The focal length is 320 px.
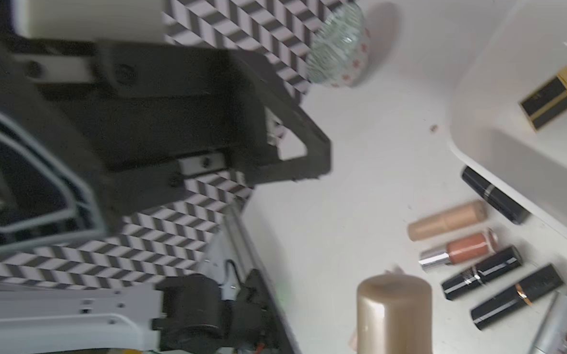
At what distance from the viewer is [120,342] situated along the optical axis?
1.302 ft

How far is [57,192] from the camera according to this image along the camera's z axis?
0.392 ft

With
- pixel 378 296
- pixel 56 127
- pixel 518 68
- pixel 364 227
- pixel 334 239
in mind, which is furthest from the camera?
pixel 334 239

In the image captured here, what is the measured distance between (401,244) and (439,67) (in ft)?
0.681

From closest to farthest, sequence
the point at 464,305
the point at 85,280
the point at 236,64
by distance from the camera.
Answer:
the point at 236,64 → the point at 464,305 → the point at 85,280

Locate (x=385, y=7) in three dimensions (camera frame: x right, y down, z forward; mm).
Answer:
(159, -241, 506)

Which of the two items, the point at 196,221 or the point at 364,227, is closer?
the point at 364,227

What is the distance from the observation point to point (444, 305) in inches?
10.47

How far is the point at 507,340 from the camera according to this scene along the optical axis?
213 millimetres

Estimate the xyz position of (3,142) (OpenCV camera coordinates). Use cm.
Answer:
(-8.1, -0.8, 12.8)

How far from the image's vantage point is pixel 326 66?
0.500 m

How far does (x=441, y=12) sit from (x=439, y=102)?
5.05 inches

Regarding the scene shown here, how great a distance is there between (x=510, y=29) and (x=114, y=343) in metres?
0.502

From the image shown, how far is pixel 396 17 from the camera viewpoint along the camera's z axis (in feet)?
1.562

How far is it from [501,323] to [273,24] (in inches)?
22.46

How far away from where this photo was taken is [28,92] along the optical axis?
0.117m

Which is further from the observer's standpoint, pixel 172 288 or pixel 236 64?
pixel 172 288

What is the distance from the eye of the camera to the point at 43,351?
39.0 cm

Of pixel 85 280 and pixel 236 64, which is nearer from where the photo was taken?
pixel 236 64

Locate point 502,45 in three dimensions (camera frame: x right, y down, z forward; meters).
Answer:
(0.196, -0.113, 0.267)

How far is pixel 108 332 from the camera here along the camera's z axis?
0.393 metres

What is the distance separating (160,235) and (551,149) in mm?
666

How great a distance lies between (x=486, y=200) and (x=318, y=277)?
23.8 cm
